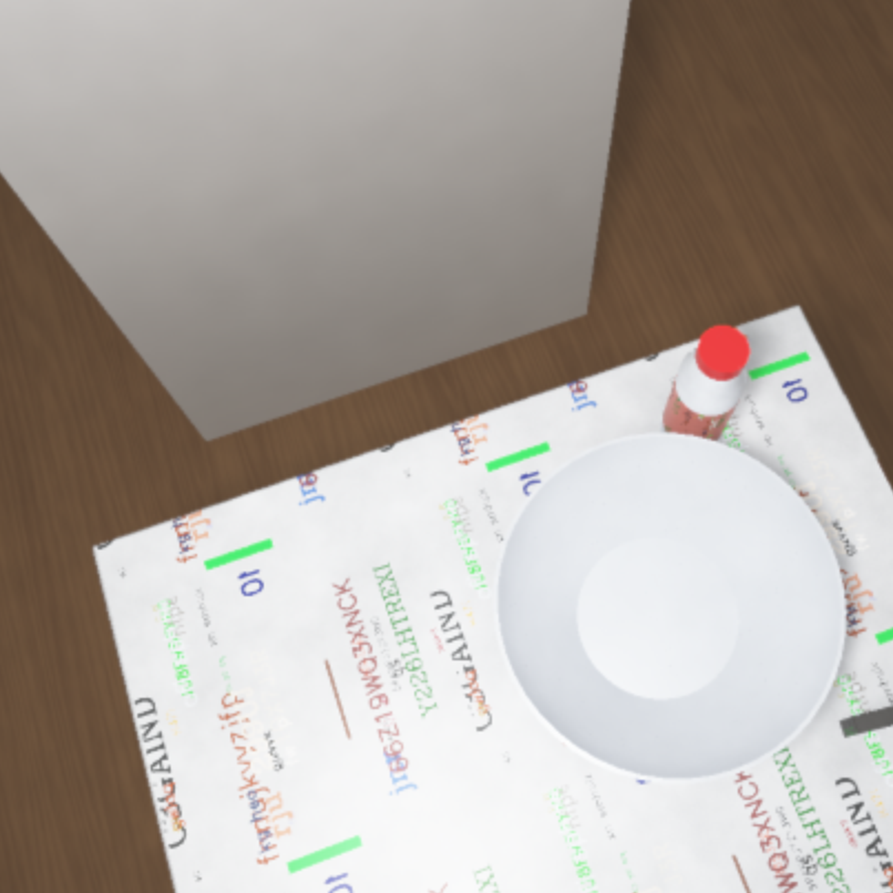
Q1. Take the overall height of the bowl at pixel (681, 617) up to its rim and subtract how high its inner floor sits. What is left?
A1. 6 cm

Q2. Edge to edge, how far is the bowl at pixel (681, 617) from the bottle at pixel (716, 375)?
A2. 1 cm

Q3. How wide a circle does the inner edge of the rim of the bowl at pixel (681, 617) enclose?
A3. 21 cm

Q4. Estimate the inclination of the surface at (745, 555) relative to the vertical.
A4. 47°

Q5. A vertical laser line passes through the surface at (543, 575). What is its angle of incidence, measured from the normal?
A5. 45°

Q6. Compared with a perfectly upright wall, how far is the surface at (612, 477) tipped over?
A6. 41°

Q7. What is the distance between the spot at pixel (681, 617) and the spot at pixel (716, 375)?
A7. 17 cm

